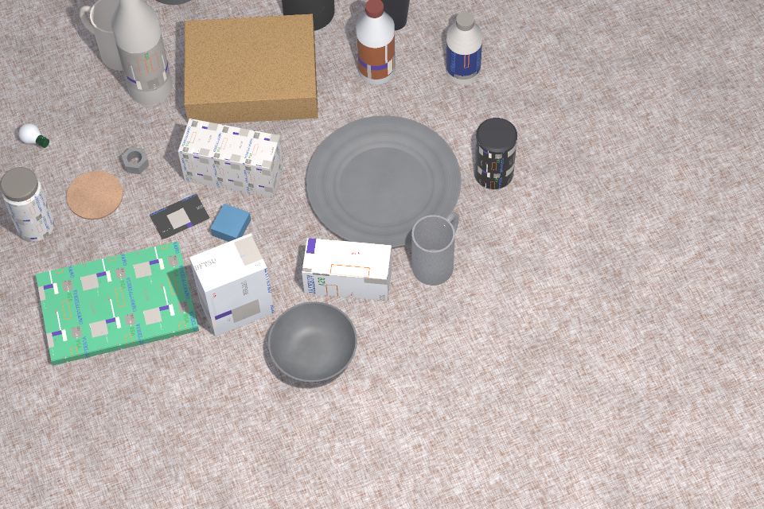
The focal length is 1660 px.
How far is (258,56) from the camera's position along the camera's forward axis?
2800mm

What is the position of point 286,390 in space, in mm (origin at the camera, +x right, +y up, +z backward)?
(-149, -212, -2570)

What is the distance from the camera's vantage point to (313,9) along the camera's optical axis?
9.355ft

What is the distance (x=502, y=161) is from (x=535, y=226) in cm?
12.5

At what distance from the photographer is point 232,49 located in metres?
2.807

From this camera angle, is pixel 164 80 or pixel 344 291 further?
pixel 164 80

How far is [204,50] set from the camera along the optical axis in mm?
2808

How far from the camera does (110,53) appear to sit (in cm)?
282.8

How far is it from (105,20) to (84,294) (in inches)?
20.22

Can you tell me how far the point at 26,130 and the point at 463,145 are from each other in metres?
0.731

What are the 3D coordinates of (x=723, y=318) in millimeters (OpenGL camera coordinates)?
(539, -101, -2618)

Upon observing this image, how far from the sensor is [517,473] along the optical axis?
8.195 ft

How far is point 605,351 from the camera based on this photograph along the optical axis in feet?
8.508

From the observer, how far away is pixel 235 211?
2.700 metres

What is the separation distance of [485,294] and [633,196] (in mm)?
307

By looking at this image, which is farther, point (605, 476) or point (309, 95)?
point (309, 95)
